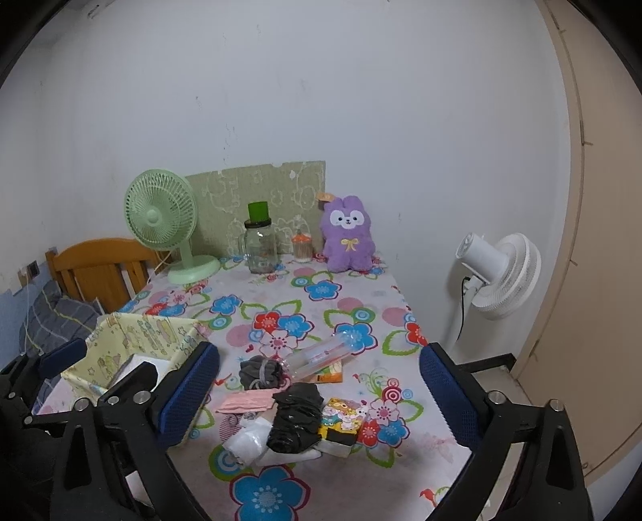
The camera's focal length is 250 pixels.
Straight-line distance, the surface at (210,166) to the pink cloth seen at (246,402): 26.3 inches.
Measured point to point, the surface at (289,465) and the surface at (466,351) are 43.3 inches apart.
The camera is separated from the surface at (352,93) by 22.1 inches.
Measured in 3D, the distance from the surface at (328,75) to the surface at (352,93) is 3.5 inches.
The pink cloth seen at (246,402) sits 10.4 inches from the camera.
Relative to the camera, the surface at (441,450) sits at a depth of 8.2 inches.
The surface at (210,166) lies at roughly 25.6 inches from the camera.
